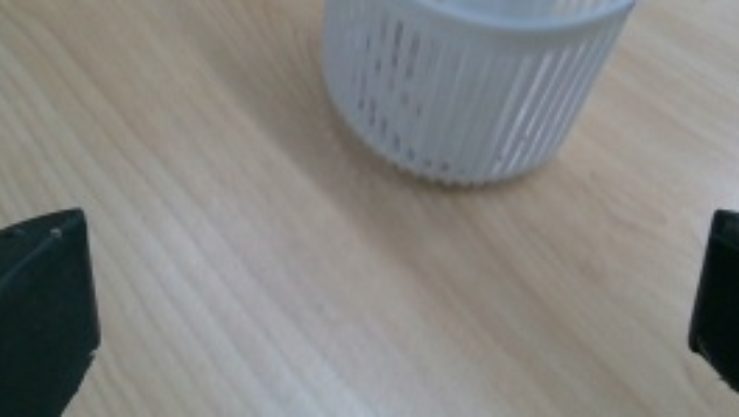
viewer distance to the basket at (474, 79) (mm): 205
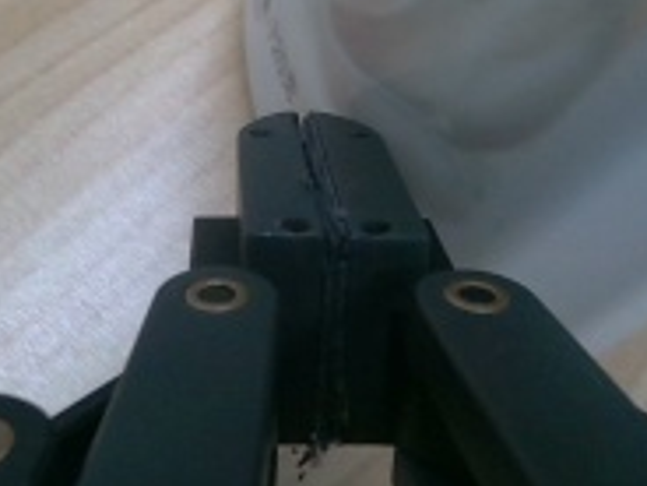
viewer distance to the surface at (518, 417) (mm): 63
